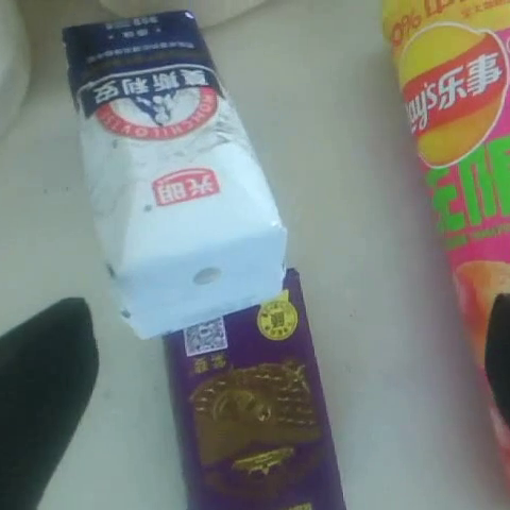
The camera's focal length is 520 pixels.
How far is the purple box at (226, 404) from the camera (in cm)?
16.3
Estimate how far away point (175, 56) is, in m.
0.17
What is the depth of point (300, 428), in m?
0.16
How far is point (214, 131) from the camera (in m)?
0.15
